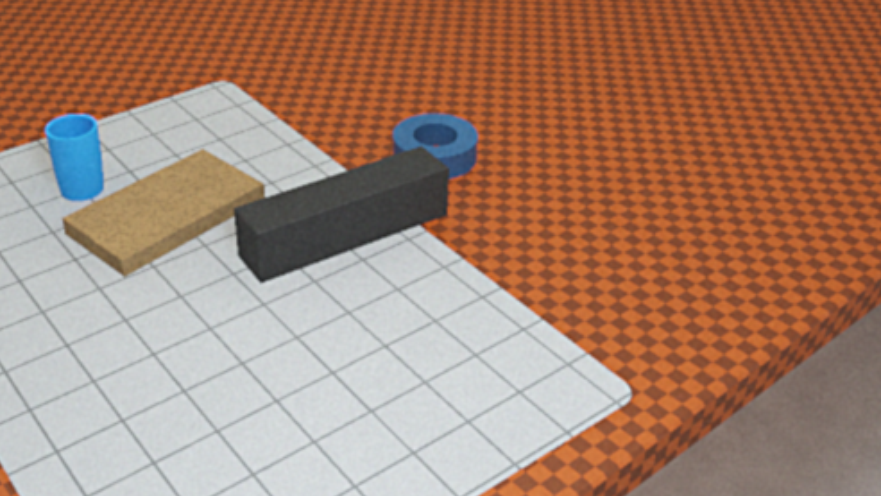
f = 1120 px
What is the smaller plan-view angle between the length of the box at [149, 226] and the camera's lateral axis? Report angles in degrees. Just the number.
49
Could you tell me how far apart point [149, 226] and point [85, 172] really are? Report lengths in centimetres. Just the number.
7.2
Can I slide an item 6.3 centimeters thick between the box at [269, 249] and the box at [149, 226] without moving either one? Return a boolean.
False
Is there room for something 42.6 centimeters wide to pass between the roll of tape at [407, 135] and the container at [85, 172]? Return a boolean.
False
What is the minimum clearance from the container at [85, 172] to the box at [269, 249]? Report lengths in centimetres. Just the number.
12.3
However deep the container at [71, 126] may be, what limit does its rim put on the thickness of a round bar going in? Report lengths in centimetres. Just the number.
3.0
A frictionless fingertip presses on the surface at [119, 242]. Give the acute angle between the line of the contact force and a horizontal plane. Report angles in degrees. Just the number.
89
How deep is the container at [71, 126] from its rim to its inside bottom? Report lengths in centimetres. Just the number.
4.3
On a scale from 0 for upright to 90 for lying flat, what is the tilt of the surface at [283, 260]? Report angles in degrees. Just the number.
0
